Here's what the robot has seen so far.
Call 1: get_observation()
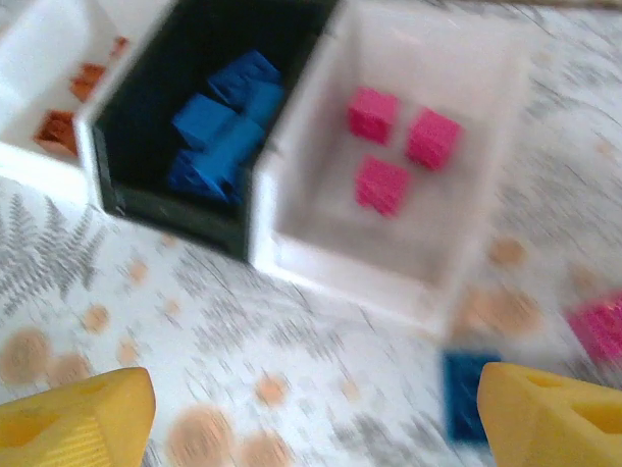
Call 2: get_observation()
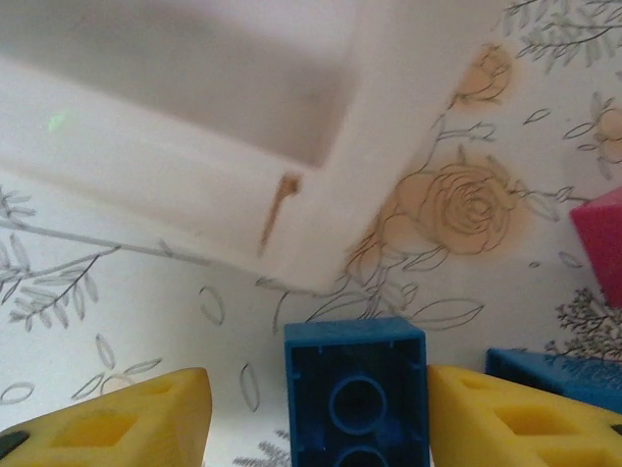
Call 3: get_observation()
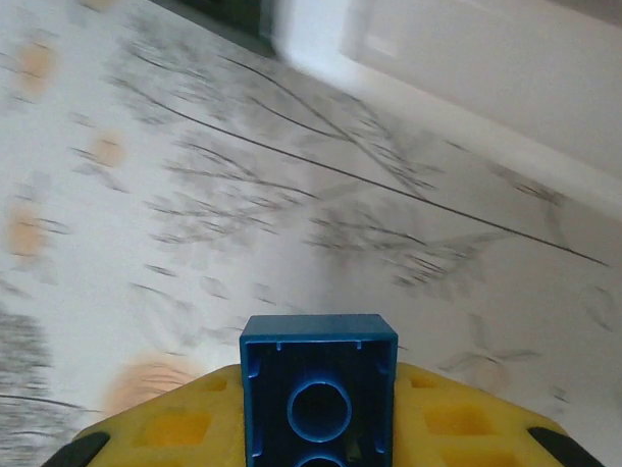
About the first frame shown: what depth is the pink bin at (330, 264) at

23 cm

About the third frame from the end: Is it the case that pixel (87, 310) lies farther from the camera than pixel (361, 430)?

yes

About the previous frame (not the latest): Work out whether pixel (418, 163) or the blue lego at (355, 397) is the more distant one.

pixel (418, 163)

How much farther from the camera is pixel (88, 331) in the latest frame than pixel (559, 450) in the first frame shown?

6 cm

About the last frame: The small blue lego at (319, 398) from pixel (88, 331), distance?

9 cm

